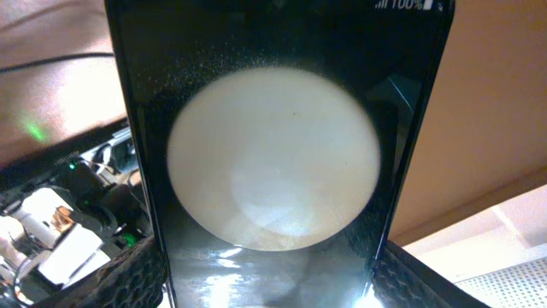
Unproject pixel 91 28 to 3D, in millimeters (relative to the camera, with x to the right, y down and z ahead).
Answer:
(-190, -130, 285)

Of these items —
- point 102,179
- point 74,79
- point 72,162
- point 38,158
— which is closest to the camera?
point 74,79

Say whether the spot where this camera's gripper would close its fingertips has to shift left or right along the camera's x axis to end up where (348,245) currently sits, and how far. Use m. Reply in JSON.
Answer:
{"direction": "right", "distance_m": 0.025}

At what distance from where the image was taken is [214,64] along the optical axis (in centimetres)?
6.5

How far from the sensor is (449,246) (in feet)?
8.403

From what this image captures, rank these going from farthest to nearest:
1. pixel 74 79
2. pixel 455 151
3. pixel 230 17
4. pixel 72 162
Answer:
pixel 455 151
pixel 72 162
pixel 74 79
pixel 230 17

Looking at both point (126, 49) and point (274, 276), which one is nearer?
point (126, 49)

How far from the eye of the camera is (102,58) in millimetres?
341

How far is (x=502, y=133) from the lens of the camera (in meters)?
0.689

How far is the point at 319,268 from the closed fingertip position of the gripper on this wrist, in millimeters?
18

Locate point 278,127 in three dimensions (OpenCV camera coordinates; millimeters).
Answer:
(1, -7, 71)

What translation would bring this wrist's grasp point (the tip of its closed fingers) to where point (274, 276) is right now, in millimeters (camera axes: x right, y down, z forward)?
(1, 10, 3)

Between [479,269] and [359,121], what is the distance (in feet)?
8.971

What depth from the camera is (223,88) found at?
67 millimetres

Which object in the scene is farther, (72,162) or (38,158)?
(72,162)

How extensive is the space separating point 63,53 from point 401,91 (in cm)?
34.3

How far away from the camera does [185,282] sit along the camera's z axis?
0.322ft

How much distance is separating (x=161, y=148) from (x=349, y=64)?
5.1 centimetres

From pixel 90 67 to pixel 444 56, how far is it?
0.728 metres

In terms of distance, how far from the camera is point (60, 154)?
443 mm

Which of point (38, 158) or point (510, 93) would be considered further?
point (510, 93)

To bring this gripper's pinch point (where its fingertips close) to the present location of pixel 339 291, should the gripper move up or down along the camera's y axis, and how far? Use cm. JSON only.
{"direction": "down", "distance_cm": 1.7}

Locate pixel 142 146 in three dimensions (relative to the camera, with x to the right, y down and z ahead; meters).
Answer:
(-0.034, -0.002, 0.072)

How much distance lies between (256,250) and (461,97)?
0.780 metres

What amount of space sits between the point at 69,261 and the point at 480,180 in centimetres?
97.2

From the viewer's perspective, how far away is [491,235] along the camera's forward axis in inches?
91.72

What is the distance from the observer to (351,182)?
7.8 cm
